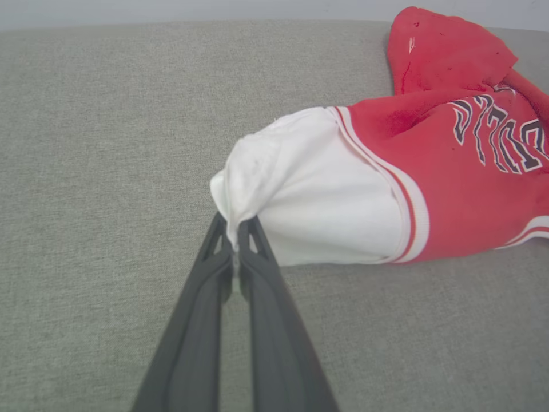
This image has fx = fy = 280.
The range offset of point (541,46) beyond point (8,309) is 11.0 in.
Between point (349,390) and point (448,280), the one that comes first in depth is point (349,390).
Comparing point (539,187) with point (108,327), the nearer to the camera is point (108,327).
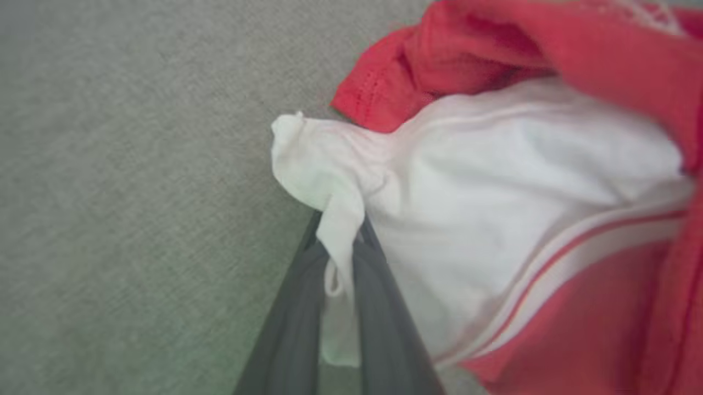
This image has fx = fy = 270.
The range offset of point (217,99) beyond point (221,370) is 0.9 in.
Between point (66,339) and point (294,47), the one that comes first in depth is point (66,339).
Comparing point (273,92) with point (238,362), the nearer to the camera is point (238,362).
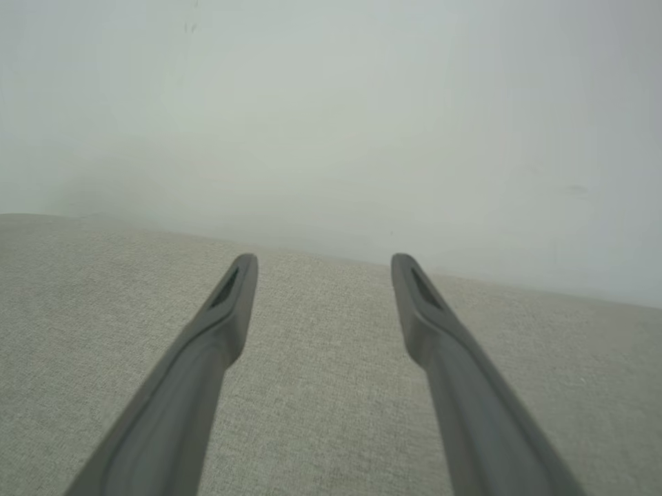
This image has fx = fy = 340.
The range offset of point (340,214) beyond point (318,71) is 3.7 in.
Between point (172,261) and point (211,17), the one that comes first in depth is point (172,261).
Comparing point (140,249) with point (377,443), the nearer to the camera is point (377,443).
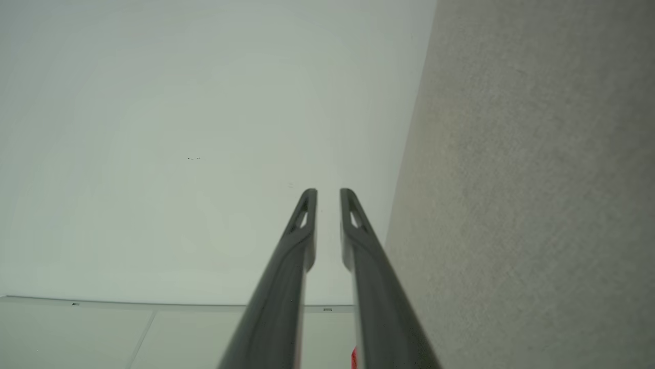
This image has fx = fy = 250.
The range offset of point (109,180) beyond point (598,113) is 23.0 in.
Between point (105,99) and point (497,349), the one that comes first in depth is point (497,349).
Comparing point (131,293) with point (471,72), the nearer to the camera is point (471,72).
